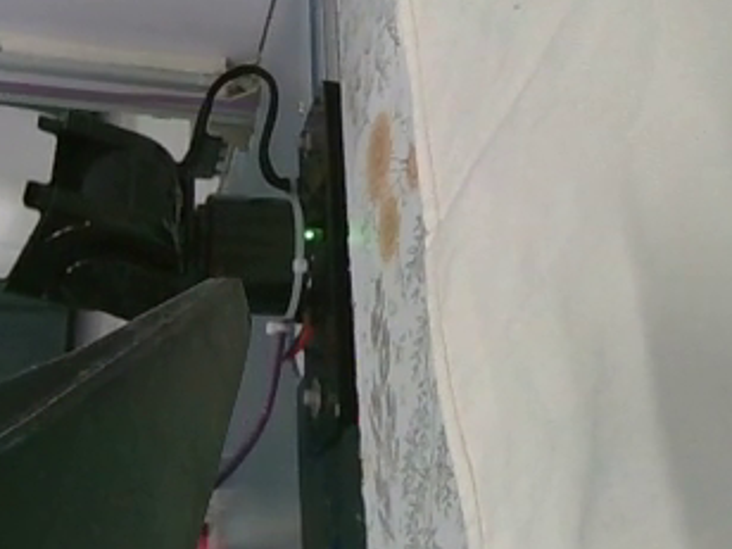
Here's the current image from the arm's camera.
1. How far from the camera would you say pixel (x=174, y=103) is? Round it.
84 cm
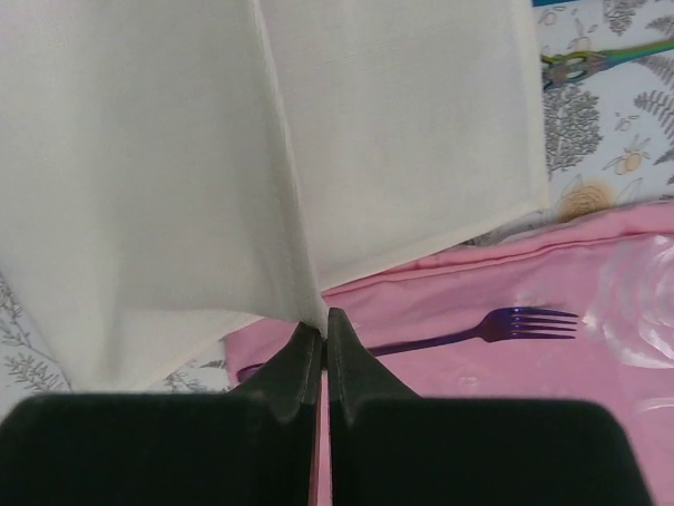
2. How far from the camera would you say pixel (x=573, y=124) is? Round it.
25 cm
